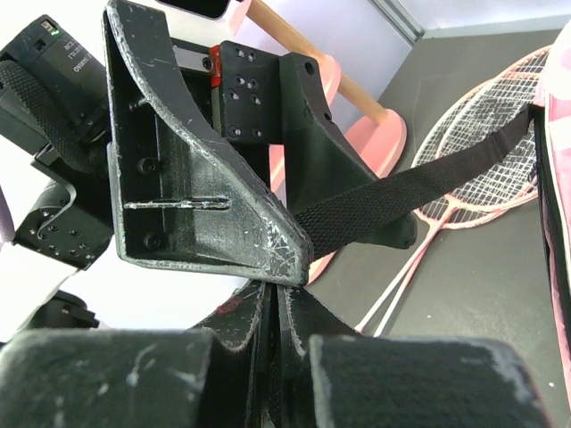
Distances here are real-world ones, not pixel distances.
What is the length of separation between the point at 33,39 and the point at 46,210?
111mm

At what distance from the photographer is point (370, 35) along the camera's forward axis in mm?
751

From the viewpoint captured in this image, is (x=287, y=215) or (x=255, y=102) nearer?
(x=287, y=215)

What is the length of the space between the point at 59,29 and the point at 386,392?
23.5cm

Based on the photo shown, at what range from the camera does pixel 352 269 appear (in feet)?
1.945

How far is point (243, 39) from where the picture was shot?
670mm

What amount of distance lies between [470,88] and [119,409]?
648 millimetres

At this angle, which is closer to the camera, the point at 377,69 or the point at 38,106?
the point at 38,106

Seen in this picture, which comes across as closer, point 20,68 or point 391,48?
point 20,68

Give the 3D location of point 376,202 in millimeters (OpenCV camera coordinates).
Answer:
(38, -6, 144)

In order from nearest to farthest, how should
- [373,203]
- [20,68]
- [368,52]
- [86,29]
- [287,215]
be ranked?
[287,215]
[373,203]
[20,68]
[86,29]
[368,52]

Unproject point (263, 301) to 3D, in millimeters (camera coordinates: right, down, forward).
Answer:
(-6, 25, 102)

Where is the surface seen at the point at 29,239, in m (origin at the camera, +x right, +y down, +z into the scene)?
(-0.186, 0.016, 0.251)

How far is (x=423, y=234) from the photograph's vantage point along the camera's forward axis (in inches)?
19.92

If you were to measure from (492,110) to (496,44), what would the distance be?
14.6cm

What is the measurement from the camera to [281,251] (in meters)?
0.102

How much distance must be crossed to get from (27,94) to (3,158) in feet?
1.734

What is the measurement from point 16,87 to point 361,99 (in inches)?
21.28

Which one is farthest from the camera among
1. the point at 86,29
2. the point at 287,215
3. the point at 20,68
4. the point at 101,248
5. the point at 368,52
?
the point at 368,52

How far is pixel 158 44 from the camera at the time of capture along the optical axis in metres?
0.128

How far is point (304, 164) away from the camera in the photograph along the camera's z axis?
19.0cm

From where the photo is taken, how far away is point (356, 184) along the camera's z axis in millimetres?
168

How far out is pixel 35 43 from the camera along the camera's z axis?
0.178m
